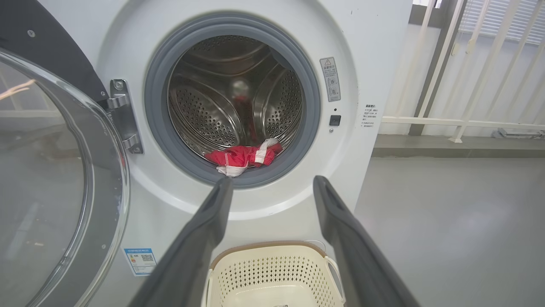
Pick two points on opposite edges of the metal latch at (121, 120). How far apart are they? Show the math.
Actual span: about 13.0 cm
Endpoints: (111, 79), (129, 151)
Apparent span = sqrt((129 - 111)^2 + (151 - 79)^2) = 74 px
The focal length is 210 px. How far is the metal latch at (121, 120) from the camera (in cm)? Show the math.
Depth = focal length * actual span / apparent span = 210 * 13.0 / 74 = 36.9 cm
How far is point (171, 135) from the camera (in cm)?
42.3
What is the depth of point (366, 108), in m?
0.405
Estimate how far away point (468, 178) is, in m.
1.075
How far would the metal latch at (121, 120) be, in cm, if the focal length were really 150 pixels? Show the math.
Depth = focal length * actual span / apparent span = 150 * 13.0 / 74 = 26.4 cm
